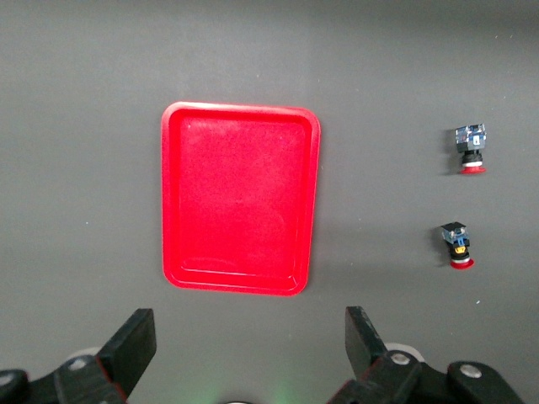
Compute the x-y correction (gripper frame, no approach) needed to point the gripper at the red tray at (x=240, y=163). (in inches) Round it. left: 2, then up: 4
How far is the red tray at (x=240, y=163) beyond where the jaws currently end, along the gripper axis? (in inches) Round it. 17
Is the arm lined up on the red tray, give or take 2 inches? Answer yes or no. No.
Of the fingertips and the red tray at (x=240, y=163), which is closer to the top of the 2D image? The red tray at (x=240, y=163).
